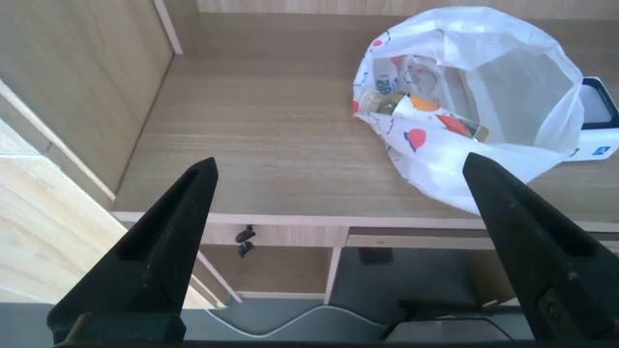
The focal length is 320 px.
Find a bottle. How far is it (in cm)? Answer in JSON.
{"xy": [400, 104], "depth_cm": 44.1}
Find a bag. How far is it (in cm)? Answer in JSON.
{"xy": [465, 57], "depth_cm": 50.6}
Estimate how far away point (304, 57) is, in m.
0.59
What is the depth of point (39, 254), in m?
0.56
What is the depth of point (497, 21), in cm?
44.4
